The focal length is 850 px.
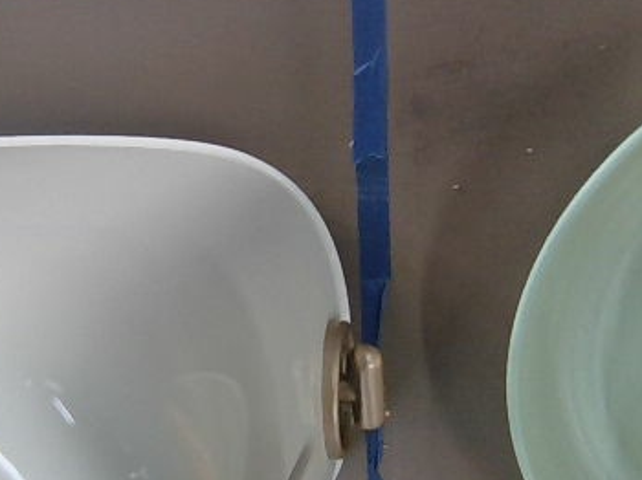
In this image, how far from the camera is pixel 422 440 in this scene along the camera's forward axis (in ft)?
0.953

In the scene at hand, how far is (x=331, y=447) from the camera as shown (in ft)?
0.744

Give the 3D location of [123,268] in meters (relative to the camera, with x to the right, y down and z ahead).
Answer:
(-0.038, 0.005, 0.160)

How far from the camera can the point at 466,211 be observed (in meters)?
0.265

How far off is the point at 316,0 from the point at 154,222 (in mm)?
102

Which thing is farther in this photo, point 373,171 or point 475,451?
point 475,451

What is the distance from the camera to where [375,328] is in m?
0.281

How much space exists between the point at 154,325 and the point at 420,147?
0.432ft

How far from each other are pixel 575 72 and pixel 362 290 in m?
0.091

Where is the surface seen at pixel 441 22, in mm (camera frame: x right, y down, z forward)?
(34, -62, 251)

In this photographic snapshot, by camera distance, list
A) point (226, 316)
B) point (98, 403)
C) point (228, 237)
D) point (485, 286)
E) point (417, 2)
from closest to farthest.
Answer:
1. point (98, 403)
2. point (226, 316)
3. point (228, 237)
4. point (417, 2)
5. point (485, 286)

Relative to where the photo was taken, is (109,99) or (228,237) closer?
(228,237)

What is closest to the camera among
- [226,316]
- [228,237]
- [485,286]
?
[226,316]

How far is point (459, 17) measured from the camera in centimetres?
25.0

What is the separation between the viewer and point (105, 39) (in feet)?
0.884

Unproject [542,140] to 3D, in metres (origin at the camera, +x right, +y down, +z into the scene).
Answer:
(0.065, -0.029, 0.255)

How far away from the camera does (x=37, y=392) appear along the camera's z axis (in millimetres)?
128

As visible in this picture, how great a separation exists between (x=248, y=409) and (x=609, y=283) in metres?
0.134

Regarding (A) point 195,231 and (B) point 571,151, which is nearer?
(A) point 195,231

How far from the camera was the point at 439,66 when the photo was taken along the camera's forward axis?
0.835ft

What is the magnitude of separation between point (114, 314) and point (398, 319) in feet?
0.482

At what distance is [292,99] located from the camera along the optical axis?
0.264 metres

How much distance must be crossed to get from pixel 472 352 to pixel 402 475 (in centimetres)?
5.4
